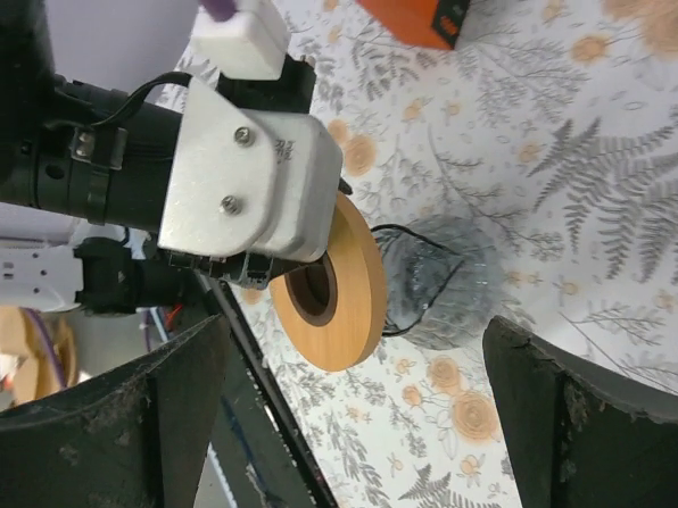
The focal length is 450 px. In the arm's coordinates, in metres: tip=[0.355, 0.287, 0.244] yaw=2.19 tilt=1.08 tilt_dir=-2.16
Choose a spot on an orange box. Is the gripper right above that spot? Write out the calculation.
Orange box: pixel (426, 23)
Spot straight below the gripper: (524, 317)
Gap right in the image ≈ -0.050 m
Gap up in the image ≈ 0.228 m
Image right, in the arm's axes = (cos(yaw), sin(yaw)) = (cos(2.19), sin(2.19)) = (-0.580, 0.814)
Image up, in the arm's axes = (-sin(yaw), cos(yaw)) = (-0.814, -0.580)
Move = gap right × image right + gap up × image up = -0.050 × (-0.580, 0.814) + 0.228 × (-0.814, -0.580) = (-0.157, -0.173) m
Target = tip + move = (0.355, 0.287) + (-0.157, -0.173) = (0.198, 0.114) m
Distance to move = √((-0.157)² + (-0.173)²) = 0.234 m
Lined up (within 0.02 m)? 0.234 ≥ 0.02, so no
